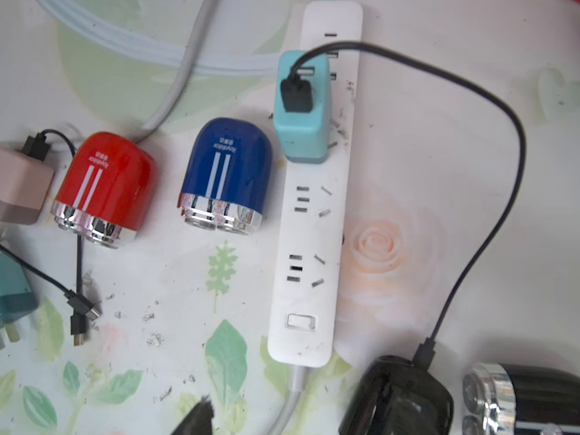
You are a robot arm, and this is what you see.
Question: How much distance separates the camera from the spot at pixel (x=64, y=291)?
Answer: Close to 0.219 m.

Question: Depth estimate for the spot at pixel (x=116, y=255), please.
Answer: The spot at pixel (x=116, y=255) sits about 0.234 m away.

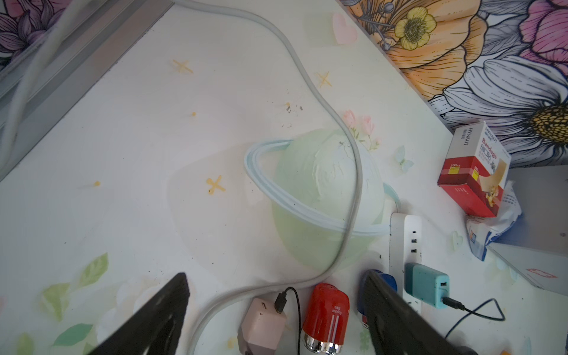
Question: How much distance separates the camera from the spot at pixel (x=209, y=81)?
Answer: Close to 0.244 m.

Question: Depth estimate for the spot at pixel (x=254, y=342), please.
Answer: The spot at pixel (x=254, y=342) sits about 0.217 m away.

